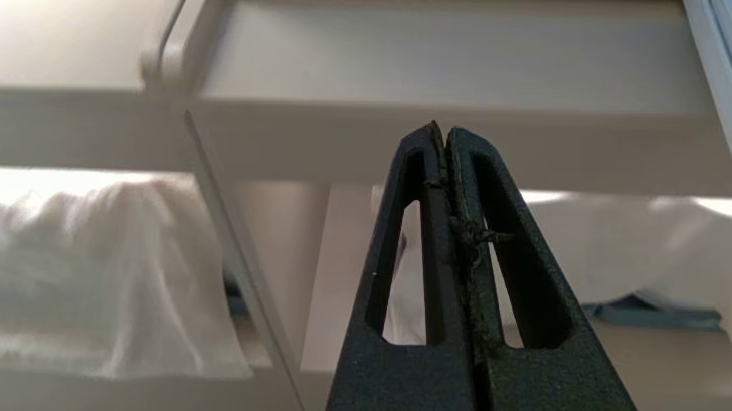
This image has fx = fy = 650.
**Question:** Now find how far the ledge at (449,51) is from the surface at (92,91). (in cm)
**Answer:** 25.3

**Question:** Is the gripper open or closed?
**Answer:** It is closed.

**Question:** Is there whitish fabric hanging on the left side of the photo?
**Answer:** Yes, whitish fabric hangs on the left side.

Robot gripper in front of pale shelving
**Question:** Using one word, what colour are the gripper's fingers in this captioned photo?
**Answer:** Black

